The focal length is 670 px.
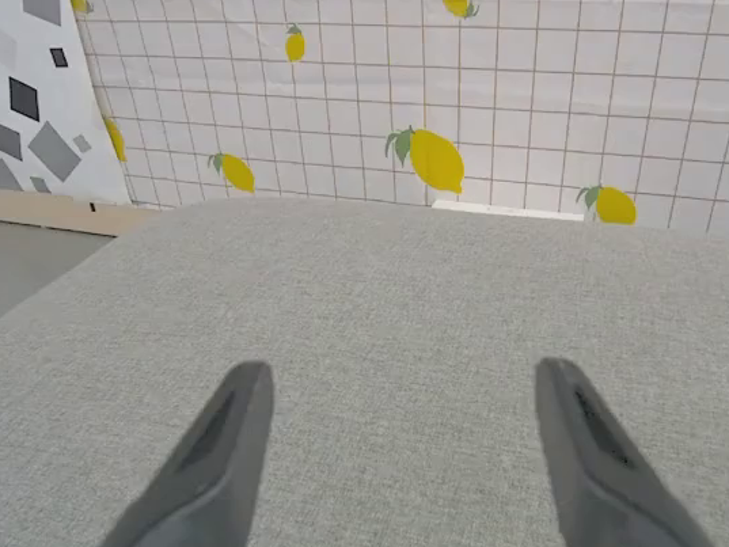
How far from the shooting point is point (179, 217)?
1.668 ft

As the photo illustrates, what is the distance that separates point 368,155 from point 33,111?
0.630 m

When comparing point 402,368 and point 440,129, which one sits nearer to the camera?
point 402,368

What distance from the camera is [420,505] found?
9.08 inches

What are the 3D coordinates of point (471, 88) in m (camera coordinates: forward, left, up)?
(0.924, -0.143, 0.249)

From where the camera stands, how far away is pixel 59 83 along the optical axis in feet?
3.793

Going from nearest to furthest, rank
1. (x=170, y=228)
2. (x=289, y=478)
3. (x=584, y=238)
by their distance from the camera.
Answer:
(x=289, y=478)
(x=584, y=238)
(x=170, y=228)

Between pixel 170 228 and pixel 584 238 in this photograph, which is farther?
pixel 170 228

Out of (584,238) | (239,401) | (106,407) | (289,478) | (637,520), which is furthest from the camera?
(584,238)

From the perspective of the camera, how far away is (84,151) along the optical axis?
1.214 meters

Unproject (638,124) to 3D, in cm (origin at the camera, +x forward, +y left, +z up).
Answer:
(87.0, -35.1, 19.2)

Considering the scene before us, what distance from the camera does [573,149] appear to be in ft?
3.005

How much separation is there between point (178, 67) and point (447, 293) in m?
0.856

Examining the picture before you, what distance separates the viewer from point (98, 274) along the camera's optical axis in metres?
0.431

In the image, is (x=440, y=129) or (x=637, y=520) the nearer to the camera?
(x=637, y=520)

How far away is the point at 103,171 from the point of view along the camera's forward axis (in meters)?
1.226

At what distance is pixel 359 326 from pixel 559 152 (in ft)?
2.221

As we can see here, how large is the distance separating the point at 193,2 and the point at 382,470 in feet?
3.037

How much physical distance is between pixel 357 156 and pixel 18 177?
71.4 cm

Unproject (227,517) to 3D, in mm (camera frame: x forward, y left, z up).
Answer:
(81, 17, -31)

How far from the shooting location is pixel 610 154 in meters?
0.901

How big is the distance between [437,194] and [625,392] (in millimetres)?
759

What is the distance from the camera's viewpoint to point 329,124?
1026 mm
